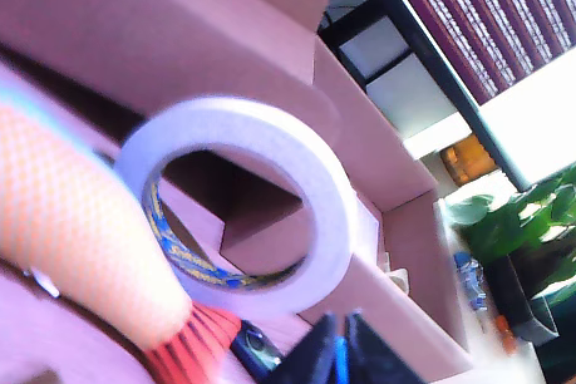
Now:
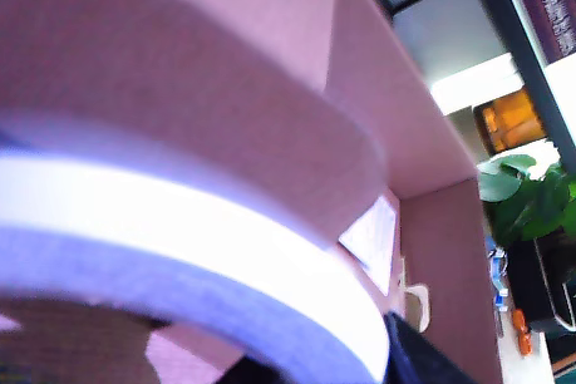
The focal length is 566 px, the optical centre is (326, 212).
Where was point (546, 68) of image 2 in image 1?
[479, 108]
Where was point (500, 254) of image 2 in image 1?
[475, 264]
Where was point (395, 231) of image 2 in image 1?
[379, 233]
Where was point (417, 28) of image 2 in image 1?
[386, 94]
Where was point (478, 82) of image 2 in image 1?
[442, 132]
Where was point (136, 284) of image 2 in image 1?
[242, 133]
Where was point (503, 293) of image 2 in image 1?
[481, 295]
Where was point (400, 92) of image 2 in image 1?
[369, 127]
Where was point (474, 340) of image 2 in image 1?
[442, 299]
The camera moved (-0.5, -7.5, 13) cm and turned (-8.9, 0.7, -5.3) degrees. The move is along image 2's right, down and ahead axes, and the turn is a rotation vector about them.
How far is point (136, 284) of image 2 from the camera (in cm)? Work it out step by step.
Same point in image 1: (242, 133)
Lens distortion: small
With the camera's turn undone = (242, 133) rotated by (8.9, -0.7, 5.3) degrees = (244, 32)
Shift in y = 32 - 284 = -252 px
Pixels from centre = 32 - 212 = -180 px
Depth = (focal length × move down - pixels from centre × move ahead) / shift = (566 × (-7.5) - (-180) × 13) / (-252) = (-4245 - (-2340)) / (-252) = -1905 / (-252) = 7.6 cm
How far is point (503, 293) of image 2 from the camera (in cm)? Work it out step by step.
Same point in image 1: (481, 295)
Lens distortion: small
With the camera's turn undone = (481, 295) rotated by (8.9, -0.7, 5.3) degrees = (468, 220)
Shift in y = 220 - 293 = -73 px
Pixels from centre = 220 - 212 = 8 px
Depth = (focal length × move down - pixels from centre × move ahead) / shift = (566 × (-7.5) - 8 × 13) / (-73) = (-4245 - 104) / (-73) = -4349 / (-73) = 59.6 cm
